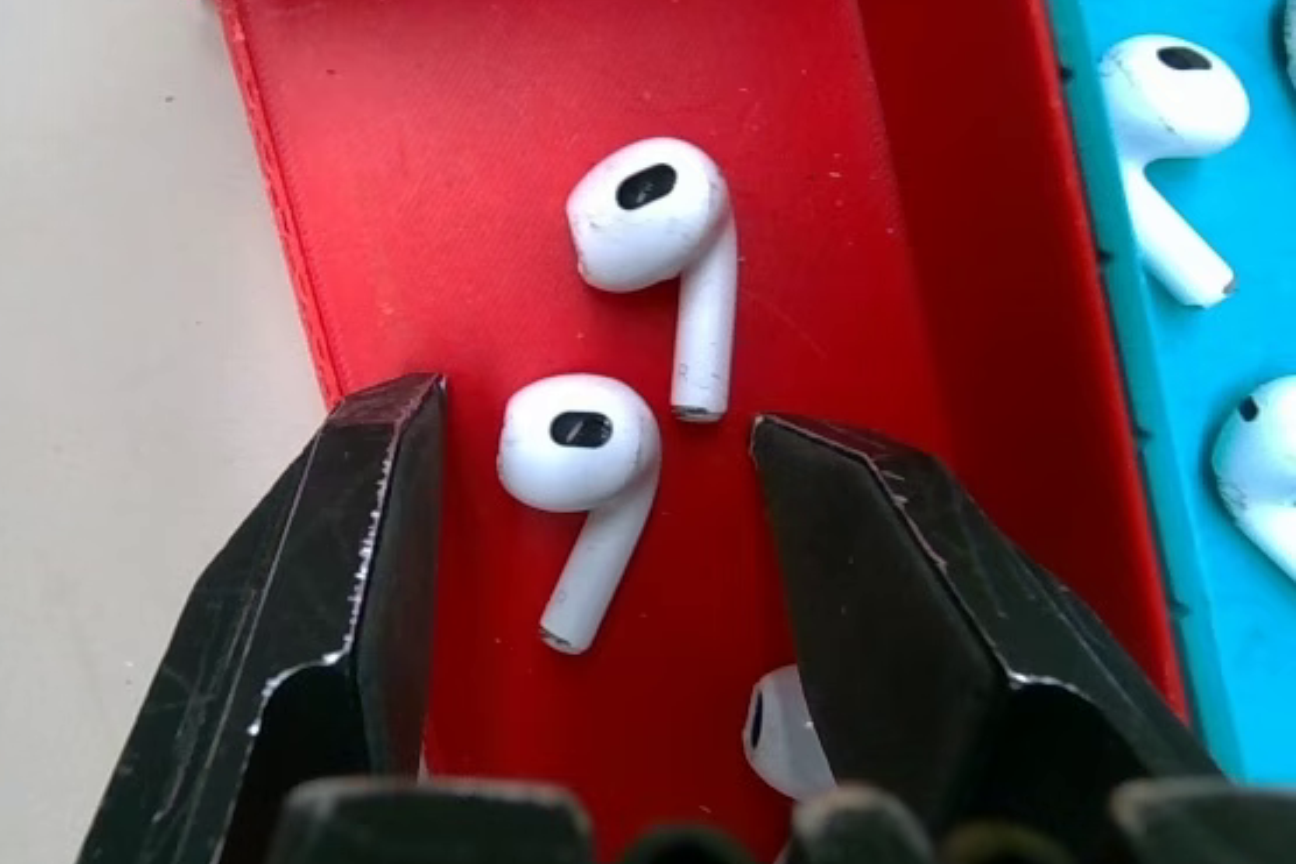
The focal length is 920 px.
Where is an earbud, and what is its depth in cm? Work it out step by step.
Position in the image: (579, 445)
Edge pixels: (578, 376), (578, 650)
Size in the image = 650 - 376 = 274 px
Actual size ≈ 3.0 cm
Depth = focal length × actual size / size in the image = 920 × 3.0 / 274 = 10.1 cm
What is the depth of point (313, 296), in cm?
10.4
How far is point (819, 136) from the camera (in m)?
0.11
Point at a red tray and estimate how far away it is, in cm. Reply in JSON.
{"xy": [469, 3], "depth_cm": 10.5}
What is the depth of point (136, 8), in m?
0.10
